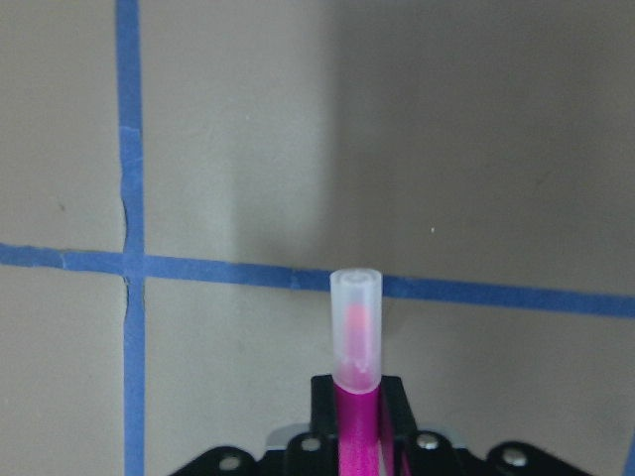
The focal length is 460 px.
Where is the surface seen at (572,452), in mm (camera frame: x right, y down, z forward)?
(123, 106, 224)

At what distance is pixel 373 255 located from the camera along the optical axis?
0.212 m

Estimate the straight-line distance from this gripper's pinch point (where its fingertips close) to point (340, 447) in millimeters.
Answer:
17

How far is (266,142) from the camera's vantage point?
0.675 feet

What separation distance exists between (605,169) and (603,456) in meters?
0.140

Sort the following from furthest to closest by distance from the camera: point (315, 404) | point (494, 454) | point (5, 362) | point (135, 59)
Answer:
point (5, 362)
point (135, 59)
point (315, 404)
point (494, 454)

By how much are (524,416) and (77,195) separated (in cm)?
23.7

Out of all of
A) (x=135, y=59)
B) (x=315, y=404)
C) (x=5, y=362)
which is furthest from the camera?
(x=5, y=362)

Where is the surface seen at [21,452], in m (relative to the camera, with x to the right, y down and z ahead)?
(-0.155, 0.111, 0.235)

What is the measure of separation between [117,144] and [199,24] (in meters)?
0.064

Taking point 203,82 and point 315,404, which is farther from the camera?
point 203,82

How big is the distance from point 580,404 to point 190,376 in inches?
7.43

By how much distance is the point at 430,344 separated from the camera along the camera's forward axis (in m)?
0.218

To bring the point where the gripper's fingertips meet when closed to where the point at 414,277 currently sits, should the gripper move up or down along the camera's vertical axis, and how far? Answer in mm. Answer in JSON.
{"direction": "up", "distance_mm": 40}

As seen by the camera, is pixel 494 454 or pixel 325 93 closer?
pixel 494 454

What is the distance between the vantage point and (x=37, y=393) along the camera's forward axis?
229 millimetres

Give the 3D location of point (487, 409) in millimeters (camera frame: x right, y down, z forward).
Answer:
(80, 83, 222)

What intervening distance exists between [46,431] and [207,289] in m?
0.116

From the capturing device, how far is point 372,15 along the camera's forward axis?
194mm

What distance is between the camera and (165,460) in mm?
232

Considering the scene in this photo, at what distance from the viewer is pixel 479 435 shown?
0.738 feet

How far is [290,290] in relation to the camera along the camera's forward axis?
0.706 ft

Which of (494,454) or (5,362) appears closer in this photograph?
(494,454)

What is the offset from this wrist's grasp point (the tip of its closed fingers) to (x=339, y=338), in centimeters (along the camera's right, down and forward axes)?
(-0.6, -2.5, -1.0)

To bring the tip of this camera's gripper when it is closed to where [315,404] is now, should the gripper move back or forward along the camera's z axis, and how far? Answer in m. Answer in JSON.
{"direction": "back", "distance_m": 0.022}

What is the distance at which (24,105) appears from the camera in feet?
0.676

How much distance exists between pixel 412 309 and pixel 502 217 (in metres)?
0.059
